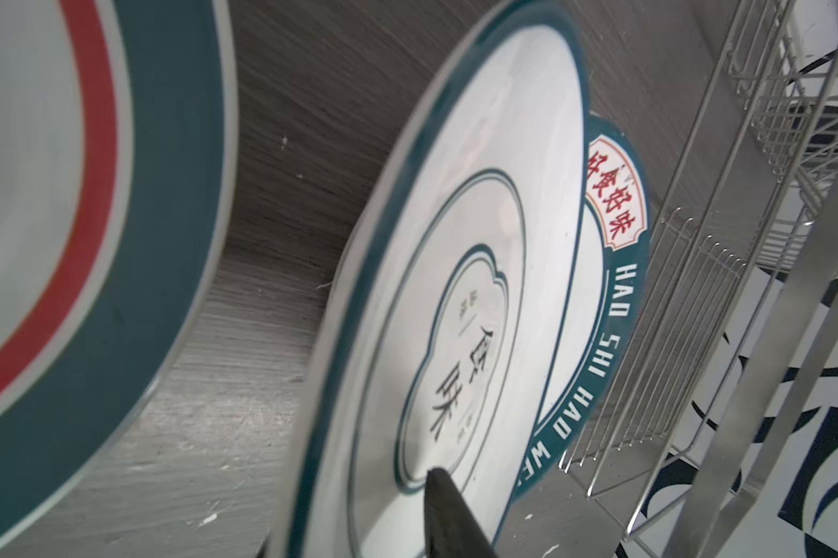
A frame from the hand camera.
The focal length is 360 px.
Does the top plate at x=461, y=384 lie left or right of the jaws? I'd say right.
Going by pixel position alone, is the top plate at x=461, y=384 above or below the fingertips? The top plate at x=461, y=384 appears above the fingertips in the picture.
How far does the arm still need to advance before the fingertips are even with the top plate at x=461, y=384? The top plate at x=461, y=384: 0.031 m.
